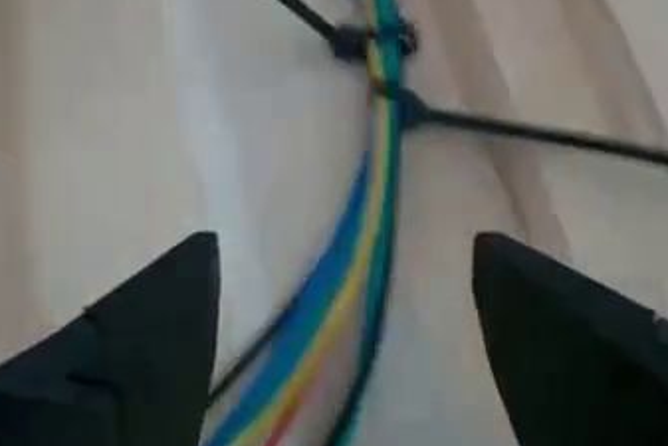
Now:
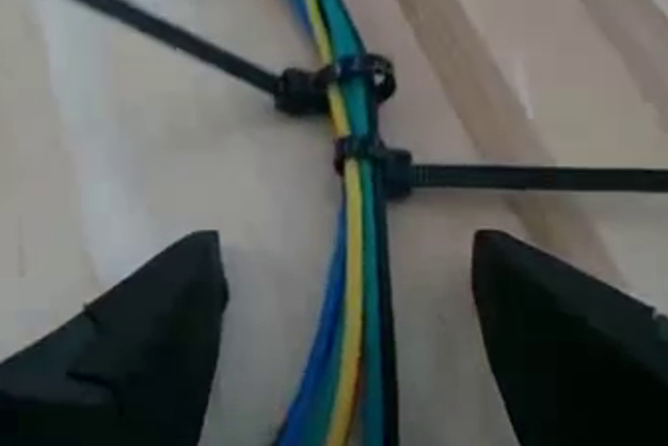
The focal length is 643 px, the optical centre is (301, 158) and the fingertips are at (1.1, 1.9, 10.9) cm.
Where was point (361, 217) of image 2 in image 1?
[384, 157]
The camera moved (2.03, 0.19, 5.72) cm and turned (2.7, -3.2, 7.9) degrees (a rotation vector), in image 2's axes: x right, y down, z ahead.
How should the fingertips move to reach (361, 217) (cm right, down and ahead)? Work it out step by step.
Same point in image 1: (384, 157)
Lens distortion: small
Without the rotation = (384, 157) rotated by (-2.7, 3.2, -7.9) degrees = (422, 173)
Parallax in x = 422 - 361 = 61 px
Pixels from centre = 422 - 301 = 121 px
Depth = (focal length × move right - pixels from centre × move ahead) / parallax = (643 × 2.03 - 121 × 5.72) / 61 = (1305.29 - 692.12) / 61 = 613.17 / 61 = 10.1 cm
Right of the camera = (x - centre x) × depth / focal length = (361 - 301) × 10.1 / 643 = 0.9 cm
Down from the camera = (y - centre y) × depth / focal length = (217 - 158) × 10.1 / 643 = 0.9 cm
From the fingertips = (right, down, depth) - fingertips = (0.9, 0.9, 10.1) - (1.1, 1.9, 10.9) = (-0.2, -1.0, -0.8) cm
Between the fingers? maybe
